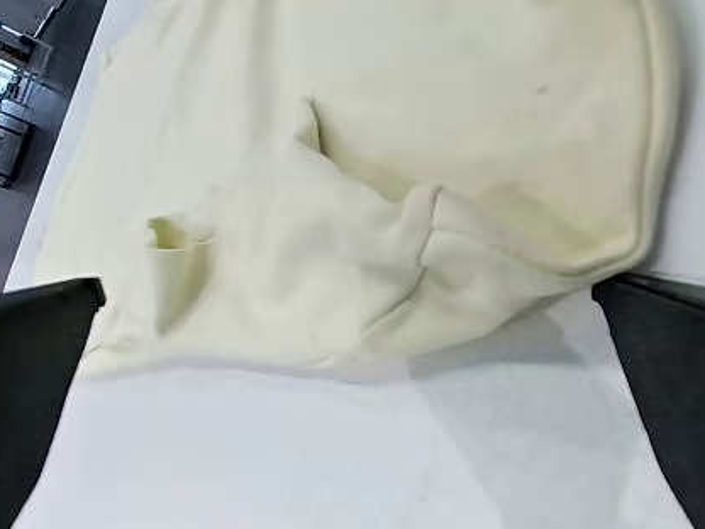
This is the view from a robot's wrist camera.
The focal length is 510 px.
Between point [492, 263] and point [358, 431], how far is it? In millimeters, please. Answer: Approximately 76 millimeters.
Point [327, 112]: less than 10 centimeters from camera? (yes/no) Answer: No.
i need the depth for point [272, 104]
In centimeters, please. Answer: Approximately 22.6 centimeters.
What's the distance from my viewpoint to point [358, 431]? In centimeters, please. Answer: Approximately 14.5 centimeters.
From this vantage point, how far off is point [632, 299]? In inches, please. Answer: Approximately 3.1 inches.
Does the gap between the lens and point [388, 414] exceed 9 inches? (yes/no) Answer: No.
